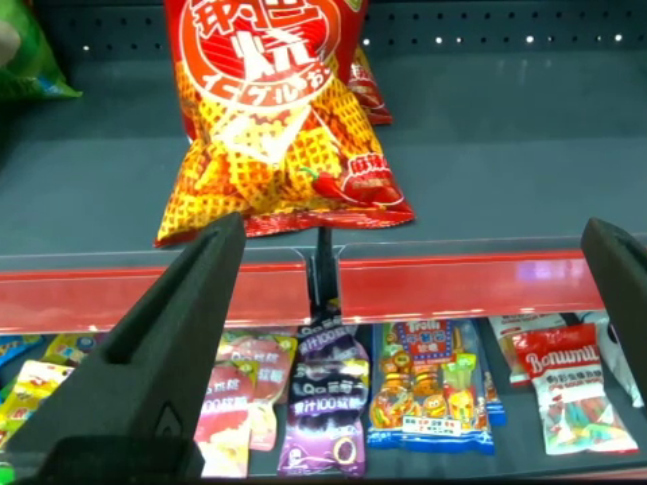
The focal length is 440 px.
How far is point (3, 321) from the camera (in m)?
0.281
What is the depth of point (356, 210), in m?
0.276
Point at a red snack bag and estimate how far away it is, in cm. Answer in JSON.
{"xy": [556, 350], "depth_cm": 64.3}
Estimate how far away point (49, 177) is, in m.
0.335
